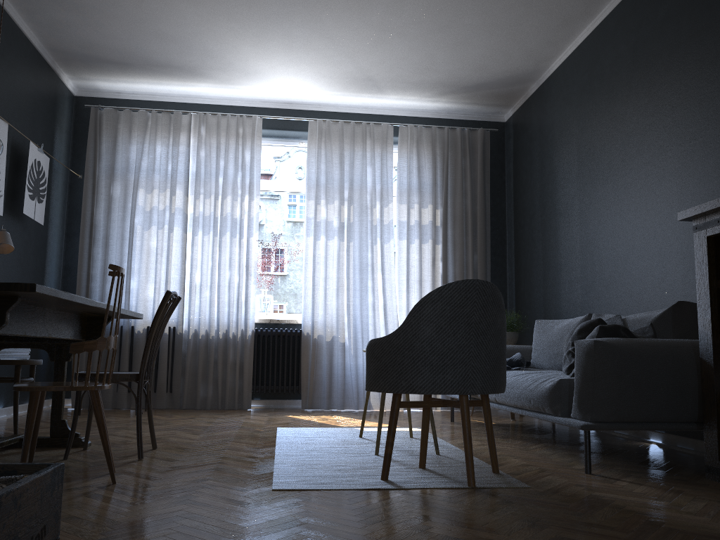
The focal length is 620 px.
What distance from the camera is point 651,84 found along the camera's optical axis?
3895mm

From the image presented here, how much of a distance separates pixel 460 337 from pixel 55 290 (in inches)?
59.6

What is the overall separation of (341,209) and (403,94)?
1254mm

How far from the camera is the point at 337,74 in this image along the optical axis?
5576 mm

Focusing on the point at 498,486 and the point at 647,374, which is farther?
the point at 647,374

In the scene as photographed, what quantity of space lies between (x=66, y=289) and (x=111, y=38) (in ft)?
7.51

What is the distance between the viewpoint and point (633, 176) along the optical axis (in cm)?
406

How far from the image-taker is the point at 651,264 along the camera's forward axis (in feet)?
12.6

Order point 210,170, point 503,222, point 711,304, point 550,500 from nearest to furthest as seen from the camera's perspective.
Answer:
1. point 550,500
2. point 711,304
3. point 210,170
4. point 503,222

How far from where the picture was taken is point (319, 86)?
19.2ft

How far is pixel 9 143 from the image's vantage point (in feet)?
15.2

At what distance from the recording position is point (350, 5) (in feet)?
14.7

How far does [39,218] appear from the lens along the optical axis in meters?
4.97

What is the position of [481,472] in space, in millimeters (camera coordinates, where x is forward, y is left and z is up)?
(2730, -531, -842)

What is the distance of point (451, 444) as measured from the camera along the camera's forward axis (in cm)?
362

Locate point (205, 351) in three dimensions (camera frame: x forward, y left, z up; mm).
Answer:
(5698, 1411, -651)

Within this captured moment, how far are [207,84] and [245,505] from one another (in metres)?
4.67

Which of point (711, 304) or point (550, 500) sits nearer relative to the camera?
point (550, 500)

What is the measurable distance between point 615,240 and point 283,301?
3.23 meters

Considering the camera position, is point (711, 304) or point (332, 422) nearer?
point (711, 304)

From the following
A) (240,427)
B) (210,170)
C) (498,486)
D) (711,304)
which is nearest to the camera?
(498,486)

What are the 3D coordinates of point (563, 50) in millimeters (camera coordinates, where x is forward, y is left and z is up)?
(5098, -1664, 1872)

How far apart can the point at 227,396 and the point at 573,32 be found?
419 cm
